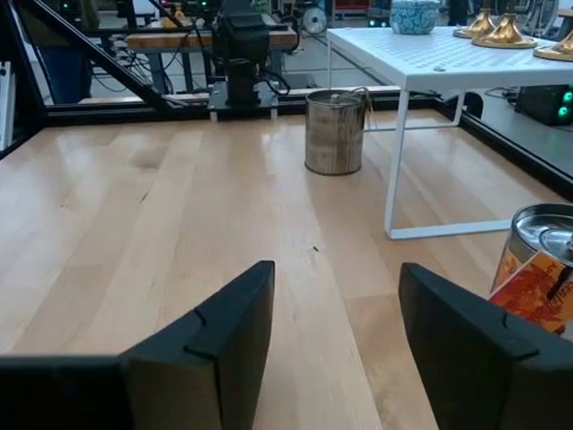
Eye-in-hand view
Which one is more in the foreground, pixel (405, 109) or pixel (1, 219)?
Pixel (405, 109)
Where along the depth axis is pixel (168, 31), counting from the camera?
~1901 mm
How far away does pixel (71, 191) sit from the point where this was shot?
~472 mm
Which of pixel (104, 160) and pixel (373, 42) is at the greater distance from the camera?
Pixel (104, 160)
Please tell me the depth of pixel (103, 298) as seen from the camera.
~312 mm
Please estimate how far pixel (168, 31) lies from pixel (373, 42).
~1760 mm
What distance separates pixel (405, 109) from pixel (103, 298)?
~282 mm
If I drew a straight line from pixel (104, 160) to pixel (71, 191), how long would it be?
~93 mm
